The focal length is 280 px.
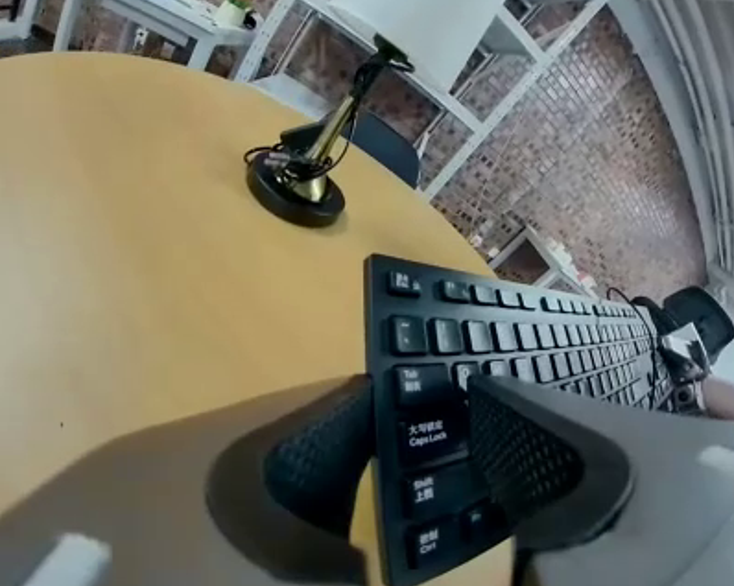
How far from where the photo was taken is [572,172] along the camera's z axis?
5.406 ft

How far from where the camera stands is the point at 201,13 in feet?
2.134

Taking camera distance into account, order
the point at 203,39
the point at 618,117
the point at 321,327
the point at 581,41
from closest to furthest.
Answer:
1. the point at 321,327
2. the point at 203,39
3. the point at 581,41
4. the point at 618,117

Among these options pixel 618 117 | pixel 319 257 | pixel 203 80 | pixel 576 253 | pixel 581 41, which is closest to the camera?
pixel 319 257

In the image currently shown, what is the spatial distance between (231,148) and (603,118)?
7.862 ft

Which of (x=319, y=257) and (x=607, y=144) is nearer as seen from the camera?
(x=319, y=257)

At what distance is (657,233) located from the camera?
1977mm

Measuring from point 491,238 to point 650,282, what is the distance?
264.2cm

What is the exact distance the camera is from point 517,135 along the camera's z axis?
4.928 feet

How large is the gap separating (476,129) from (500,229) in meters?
1.231

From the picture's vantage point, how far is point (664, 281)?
2.512 metres

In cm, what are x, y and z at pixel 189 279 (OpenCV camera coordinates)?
(-13.4, -0.6, 19.7)

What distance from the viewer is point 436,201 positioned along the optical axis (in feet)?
6.205

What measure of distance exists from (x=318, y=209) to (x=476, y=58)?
5.489 feet

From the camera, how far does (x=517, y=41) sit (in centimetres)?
72.7

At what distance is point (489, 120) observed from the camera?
963 mm

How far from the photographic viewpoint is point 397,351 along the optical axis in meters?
0.106

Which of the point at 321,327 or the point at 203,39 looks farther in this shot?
the point at 203,39

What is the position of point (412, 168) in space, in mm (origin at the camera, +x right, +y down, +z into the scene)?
(161, -462, 951)

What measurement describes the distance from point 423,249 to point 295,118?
0.403 m

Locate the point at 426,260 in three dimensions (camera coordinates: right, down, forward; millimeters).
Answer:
(98, -52, 447)

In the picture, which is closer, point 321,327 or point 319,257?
point 321,327

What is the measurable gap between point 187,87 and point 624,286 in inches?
158.61
